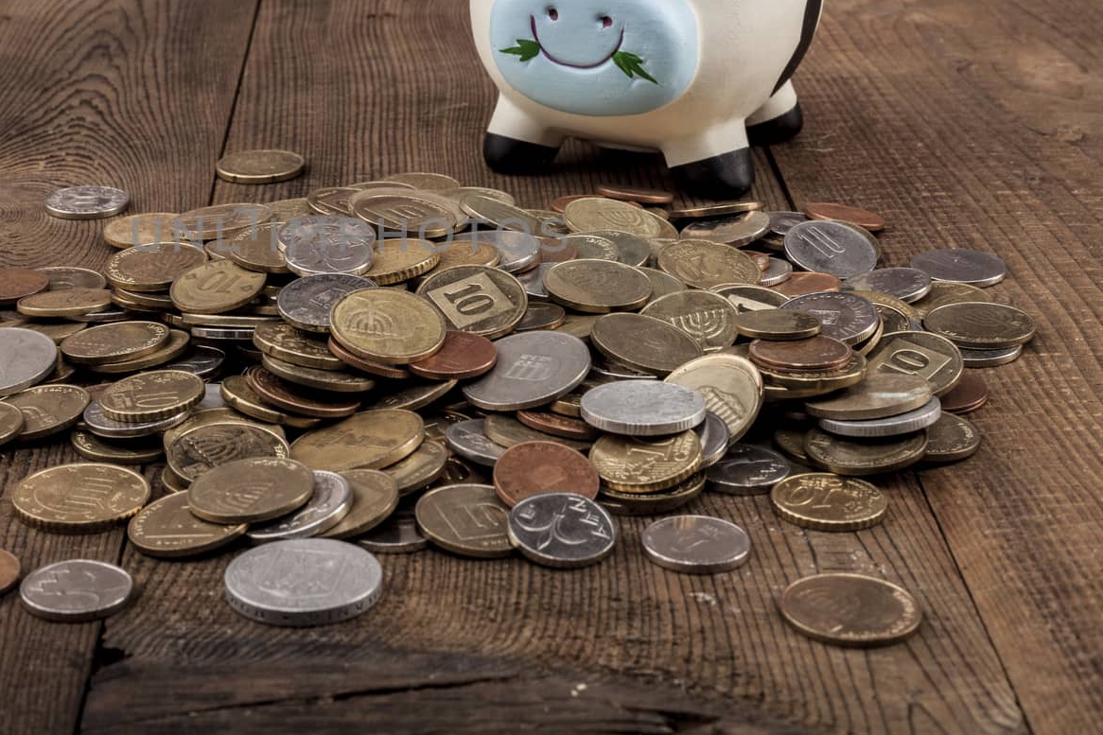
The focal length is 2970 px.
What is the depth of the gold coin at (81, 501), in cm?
51.4
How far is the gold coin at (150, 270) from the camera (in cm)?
59.2
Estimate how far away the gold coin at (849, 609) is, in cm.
48.0
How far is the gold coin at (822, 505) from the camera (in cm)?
51.1
